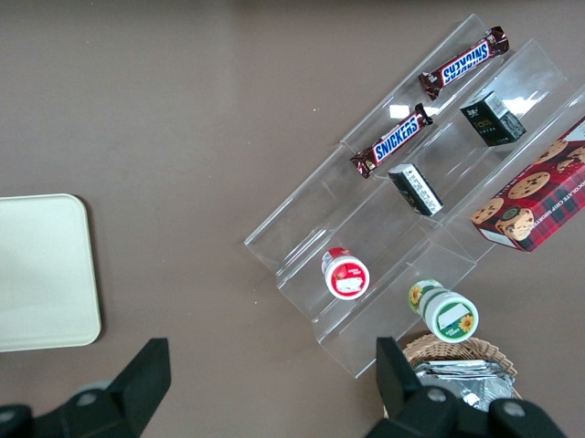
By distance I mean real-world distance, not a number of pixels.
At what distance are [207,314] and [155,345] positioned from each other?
0.518 metres

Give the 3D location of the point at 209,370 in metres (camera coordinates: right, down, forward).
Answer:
(-0.154, 0.269, 0.636)

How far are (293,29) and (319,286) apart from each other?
0.411m

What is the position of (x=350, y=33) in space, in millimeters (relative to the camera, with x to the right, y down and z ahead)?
(83, -291, 579)

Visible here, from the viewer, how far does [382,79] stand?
589 millimetres

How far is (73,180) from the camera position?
1.925 ft

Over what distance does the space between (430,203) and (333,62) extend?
0.936ft

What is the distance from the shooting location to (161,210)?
0.600 m

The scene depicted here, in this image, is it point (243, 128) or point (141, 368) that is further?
point (243, 128)

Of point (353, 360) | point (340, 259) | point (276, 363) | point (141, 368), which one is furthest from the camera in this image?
point (276, 363)

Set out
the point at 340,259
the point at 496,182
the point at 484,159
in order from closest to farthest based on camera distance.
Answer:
1. the point at 340,259
2. the point at 496,182
3. the point at 484,159

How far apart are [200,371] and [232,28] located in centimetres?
57.4

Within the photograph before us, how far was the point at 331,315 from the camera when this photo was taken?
0.564 metres

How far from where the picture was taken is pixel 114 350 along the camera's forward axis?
628mm

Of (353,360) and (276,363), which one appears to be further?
(276,363)

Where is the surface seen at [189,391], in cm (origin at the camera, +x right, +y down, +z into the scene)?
(-19.0, 30.9, 64.0)

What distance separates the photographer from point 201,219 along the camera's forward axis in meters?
0.605

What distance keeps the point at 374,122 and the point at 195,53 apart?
30.4cm

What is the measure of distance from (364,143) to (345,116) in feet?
0.177

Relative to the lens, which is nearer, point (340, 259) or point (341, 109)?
point (340, 259)

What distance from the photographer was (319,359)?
0.640 metres

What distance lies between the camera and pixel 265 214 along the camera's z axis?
608 mm

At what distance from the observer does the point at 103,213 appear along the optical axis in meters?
0.596
